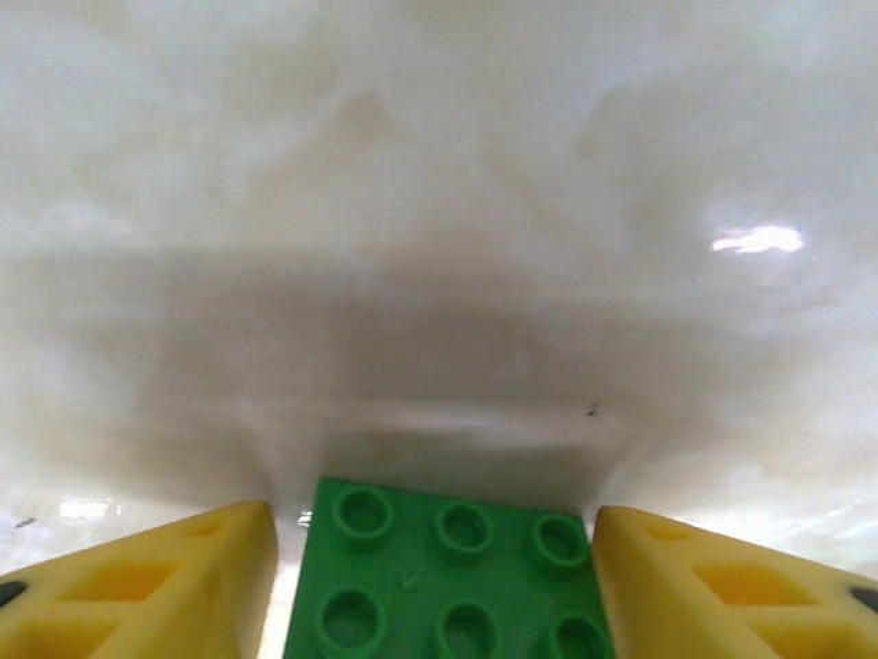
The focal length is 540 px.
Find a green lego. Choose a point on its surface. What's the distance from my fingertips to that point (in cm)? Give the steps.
Where the fingertips would meet: pixel (434, 531), depth ≈ 9.4 cm
Green lego: pixel (413, 575), depth ≈ 8.1 cm
Forward = object depth − fingertip depth = 8.1 − 9.4 = -1.3 cm
Right of the fingertips ≈ -0.3 cm
Down from the fingertips ≈ 0.2 cm
Distance = √(forward² + right² + down²) = √((-1.3)² + (-0.3)² + 0.2²) = 1.3 cm
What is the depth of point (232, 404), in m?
0.080
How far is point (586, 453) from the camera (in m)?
0.086
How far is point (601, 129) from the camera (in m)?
0.054
